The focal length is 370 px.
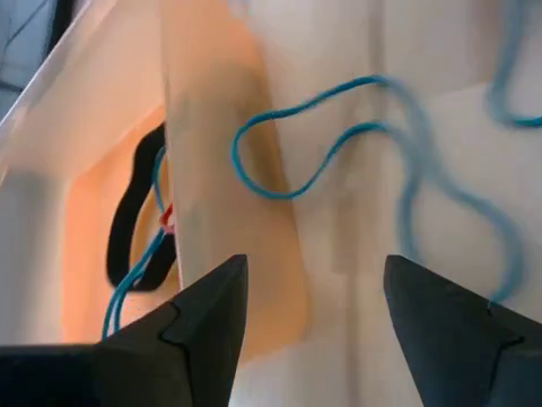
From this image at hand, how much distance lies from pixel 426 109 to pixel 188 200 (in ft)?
0.32

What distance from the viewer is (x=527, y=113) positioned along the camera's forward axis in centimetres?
11.1

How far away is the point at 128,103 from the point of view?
25.2cm

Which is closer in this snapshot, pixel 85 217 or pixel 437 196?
pixel 437 196

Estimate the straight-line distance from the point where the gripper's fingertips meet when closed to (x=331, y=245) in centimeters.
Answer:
4.1

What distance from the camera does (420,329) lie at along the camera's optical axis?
3.22 inches

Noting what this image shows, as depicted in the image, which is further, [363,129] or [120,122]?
[120,122]

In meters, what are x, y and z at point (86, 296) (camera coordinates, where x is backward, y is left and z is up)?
(-0.274, 0.137, -0.069)

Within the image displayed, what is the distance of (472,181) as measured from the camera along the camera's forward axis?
0.12m

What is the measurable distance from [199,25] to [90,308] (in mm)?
210

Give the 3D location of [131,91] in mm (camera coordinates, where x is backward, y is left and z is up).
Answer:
(-242, 91, 73)

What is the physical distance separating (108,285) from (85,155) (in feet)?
0.38

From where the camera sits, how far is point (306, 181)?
6.42 inches

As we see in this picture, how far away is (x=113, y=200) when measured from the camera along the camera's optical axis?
10.78 inches

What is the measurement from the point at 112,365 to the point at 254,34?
19.8 cm

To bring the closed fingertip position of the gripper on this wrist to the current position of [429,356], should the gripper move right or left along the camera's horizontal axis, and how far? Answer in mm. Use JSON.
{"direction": "right", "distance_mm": 21}

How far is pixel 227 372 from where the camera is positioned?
0.270 ft

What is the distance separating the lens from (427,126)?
13.2cm

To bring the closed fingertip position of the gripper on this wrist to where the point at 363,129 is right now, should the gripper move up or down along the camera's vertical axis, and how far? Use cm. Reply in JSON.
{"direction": "up", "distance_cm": 5.0}

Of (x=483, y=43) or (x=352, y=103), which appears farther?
(x=352, y=103)

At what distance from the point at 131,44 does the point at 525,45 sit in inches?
7.45

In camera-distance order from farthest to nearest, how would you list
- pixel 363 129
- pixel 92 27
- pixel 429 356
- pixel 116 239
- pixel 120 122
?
1. pixel 120 122
2. pixel 116 239
3. pixel 92 27
4. pixel 363 129
5. pixel 429 356

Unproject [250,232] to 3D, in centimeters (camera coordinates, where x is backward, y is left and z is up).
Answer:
(-15.0, 0.8, -1.2)

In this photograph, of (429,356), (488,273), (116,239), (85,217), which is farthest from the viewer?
(85,217)

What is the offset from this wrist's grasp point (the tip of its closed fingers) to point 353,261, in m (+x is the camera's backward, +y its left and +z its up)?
(-0.032, -0.018, -0.002)

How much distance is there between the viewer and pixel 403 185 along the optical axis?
134 mm

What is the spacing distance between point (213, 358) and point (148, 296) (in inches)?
6.41
